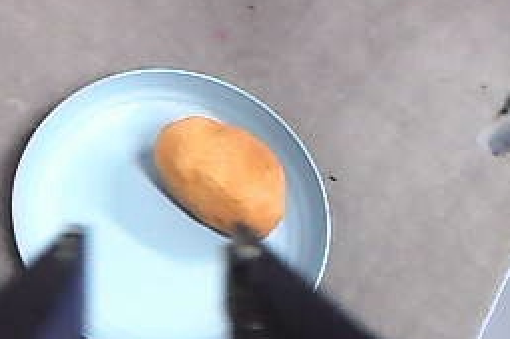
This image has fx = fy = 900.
How big is the potato located at (218, 168) along its longest side? Reply in plain English. -> The object referred to as the potato located at (218, 168) is roughly 88 millimetres long.
